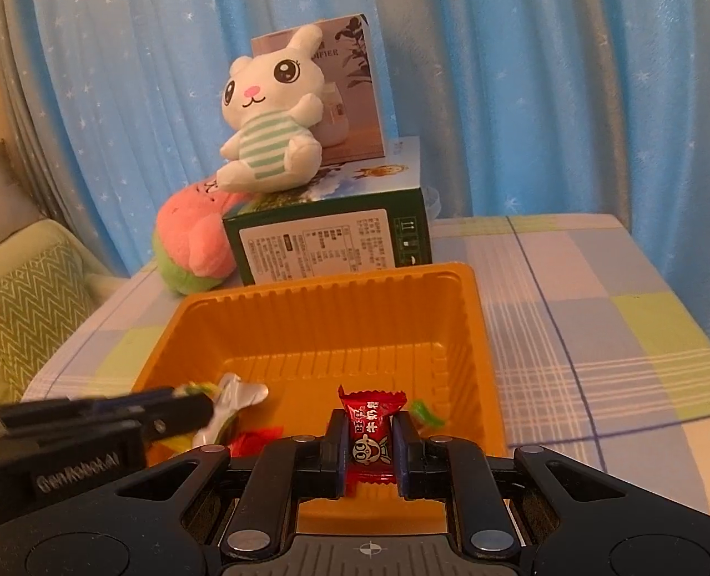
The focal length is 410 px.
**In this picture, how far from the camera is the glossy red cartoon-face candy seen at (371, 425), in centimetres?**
12.8 cm

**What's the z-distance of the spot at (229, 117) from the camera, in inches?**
16.4 in

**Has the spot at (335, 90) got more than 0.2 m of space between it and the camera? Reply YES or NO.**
YES

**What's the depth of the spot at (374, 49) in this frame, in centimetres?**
53.9 cm

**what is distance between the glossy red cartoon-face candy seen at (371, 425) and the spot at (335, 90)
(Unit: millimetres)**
425 mm

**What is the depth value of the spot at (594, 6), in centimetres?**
37.6 cm

